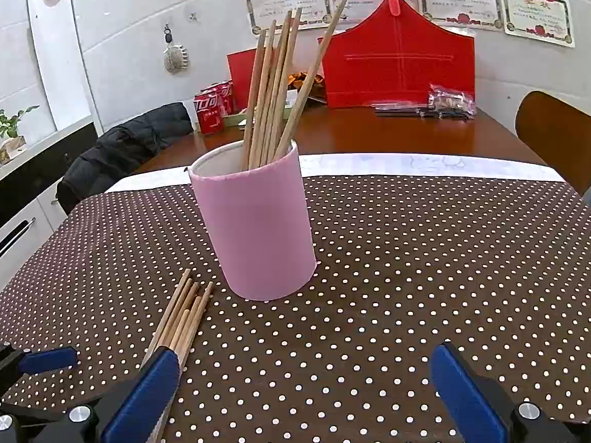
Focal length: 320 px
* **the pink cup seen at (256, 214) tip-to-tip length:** 13.3cm
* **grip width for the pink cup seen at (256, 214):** 7.6cm
